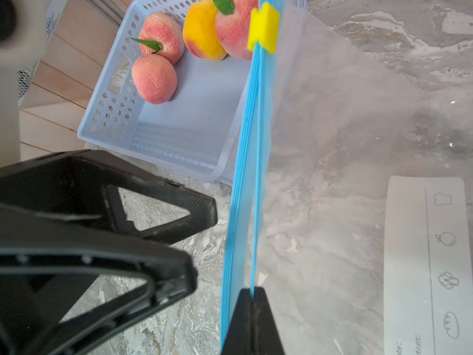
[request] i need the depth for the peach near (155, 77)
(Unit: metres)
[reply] approx. 0.35 m
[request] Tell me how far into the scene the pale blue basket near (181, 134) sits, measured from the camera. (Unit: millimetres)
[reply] approx. 368 mm
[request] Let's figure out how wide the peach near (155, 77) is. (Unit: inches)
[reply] approx. 3 in
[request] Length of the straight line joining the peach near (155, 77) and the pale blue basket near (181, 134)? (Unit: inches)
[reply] approx. 4 in
